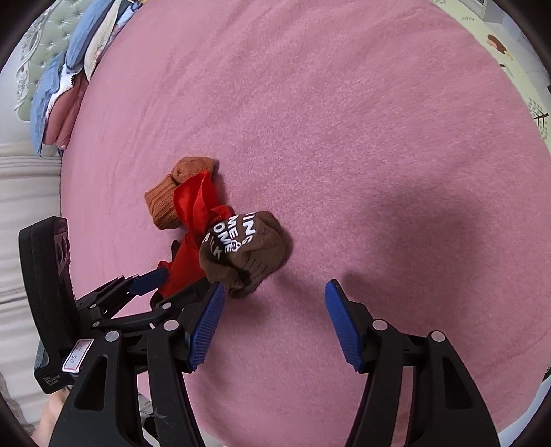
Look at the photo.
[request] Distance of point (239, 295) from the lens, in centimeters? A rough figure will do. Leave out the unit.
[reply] 18
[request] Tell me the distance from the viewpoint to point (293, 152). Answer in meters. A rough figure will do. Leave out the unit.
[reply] 0.15
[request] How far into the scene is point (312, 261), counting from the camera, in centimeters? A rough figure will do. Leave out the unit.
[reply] 15
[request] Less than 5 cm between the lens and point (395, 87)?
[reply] No.
